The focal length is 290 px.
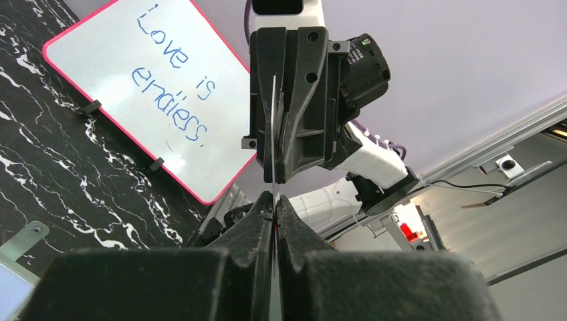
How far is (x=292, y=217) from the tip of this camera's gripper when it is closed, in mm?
45

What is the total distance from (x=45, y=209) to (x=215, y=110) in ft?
1.196

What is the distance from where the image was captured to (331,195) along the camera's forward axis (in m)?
0.551

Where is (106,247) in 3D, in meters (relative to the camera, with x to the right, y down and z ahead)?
(-0.252, 0.123, 0.421)

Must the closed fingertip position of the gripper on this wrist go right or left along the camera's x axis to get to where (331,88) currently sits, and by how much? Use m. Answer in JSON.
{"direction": "right", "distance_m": 0.047}

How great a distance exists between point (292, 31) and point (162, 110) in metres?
0.449

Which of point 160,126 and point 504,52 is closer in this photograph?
point 160,126

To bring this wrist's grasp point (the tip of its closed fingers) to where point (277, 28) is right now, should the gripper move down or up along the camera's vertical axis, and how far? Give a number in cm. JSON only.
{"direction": "up", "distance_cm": 11.6}

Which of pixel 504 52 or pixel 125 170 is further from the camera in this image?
pixel 504 52

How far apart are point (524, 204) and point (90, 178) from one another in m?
3.720

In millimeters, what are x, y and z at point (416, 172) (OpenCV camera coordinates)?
(378, 24, 784)

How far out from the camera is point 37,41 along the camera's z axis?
0.528 m

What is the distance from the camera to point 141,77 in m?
0.567

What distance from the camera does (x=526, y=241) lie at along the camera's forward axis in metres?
2.645

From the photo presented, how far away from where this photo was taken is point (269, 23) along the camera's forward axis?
0.743 feet

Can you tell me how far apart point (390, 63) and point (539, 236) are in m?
3.015

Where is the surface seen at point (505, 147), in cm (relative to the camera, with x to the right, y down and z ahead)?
(56.4, -3.9, 70.7)

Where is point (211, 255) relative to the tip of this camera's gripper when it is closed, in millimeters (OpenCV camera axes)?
(-5, -7, -116)

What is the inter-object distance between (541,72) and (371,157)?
0.566m

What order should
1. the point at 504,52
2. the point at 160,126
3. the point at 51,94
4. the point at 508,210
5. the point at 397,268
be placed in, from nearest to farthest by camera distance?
the point at 397,268, the point at 51,94, the point at 160,126, the point at 504,52, the point at 508,210

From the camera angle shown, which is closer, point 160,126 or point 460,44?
point 160,126

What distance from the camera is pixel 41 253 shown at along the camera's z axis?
0.346 m

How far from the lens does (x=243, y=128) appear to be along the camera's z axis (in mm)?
680

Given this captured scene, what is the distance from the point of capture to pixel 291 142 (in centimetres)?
17.1

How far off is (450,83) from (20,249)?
854 mm

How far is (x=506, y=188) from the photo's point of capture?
0.569m

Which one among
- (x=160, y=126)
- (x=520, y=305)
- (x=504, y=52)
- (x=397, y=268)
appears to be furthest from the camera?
(x=520, y=305)
